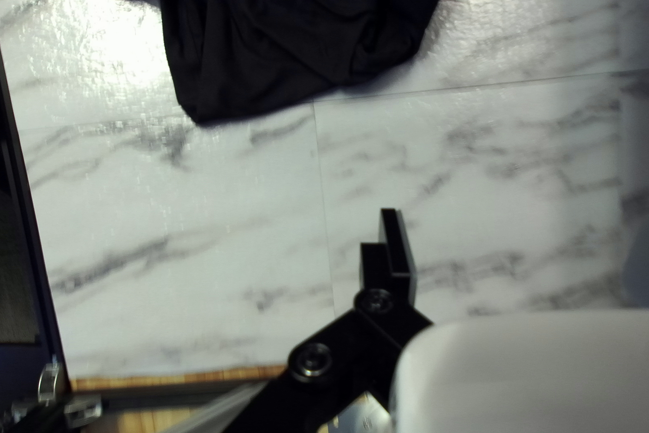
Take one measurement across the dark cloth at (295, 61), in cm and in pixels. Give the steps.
Actual size ≈ 23.2 cm
Opposite edges: (168, 61), (404, 61)
Size in pixels = 404 - 168 = 236 px
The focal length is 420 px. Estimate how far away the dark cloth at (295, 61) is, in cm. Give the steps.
Distance = focal length × actual size / size in pixels = 420 × 23.2 / 236 = 41.3 cm
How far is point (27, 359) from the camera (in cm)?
68.0
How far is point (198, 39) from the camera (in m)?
0.410
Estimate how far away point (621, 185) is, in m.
0.433
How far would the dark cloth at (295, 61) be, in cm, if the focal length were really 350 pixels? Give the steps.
Distance = focal length × actual size / size in pixels = 350 × 23.2 / 236 = 34.4 cm
